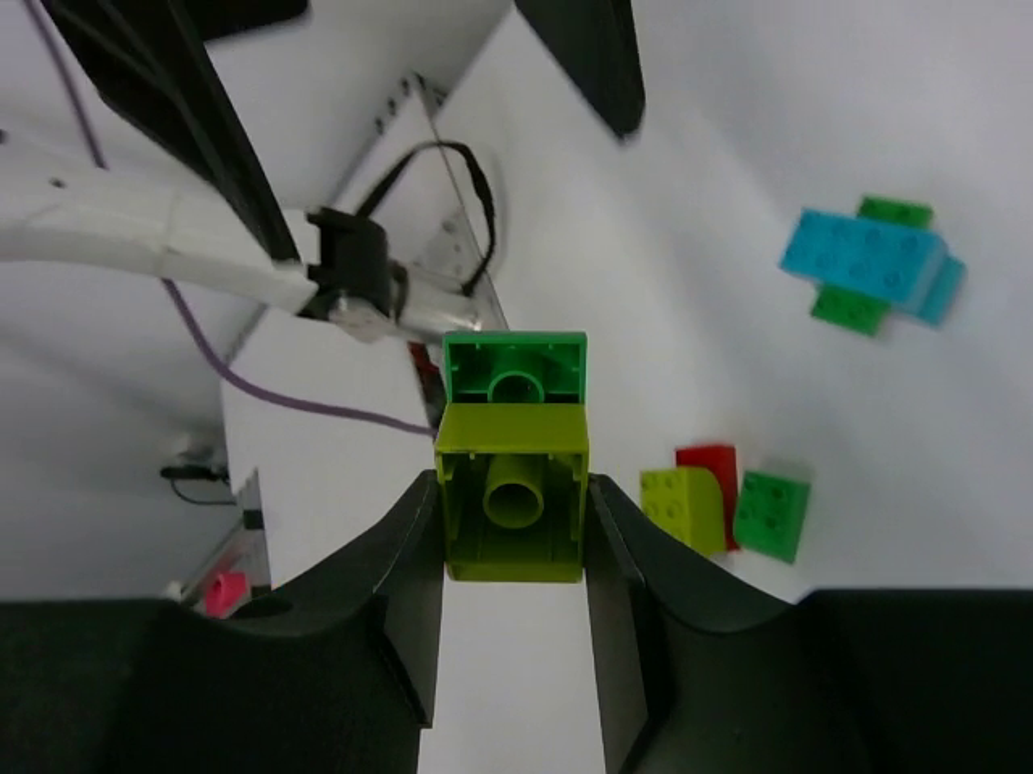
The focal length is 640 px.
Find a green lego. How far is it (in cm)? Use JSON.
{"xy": [772, 503], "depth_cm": 34.8}
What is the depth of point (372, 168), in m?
0.765
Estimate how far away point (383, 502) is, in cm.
66.0
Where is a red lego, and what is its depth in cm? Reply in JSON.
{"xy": [715, 458], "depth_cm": 37.7}
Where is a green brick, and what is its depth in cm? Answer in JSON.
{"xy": [496, 366], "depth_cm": 14.2}
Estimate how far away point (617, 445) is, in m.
0.454
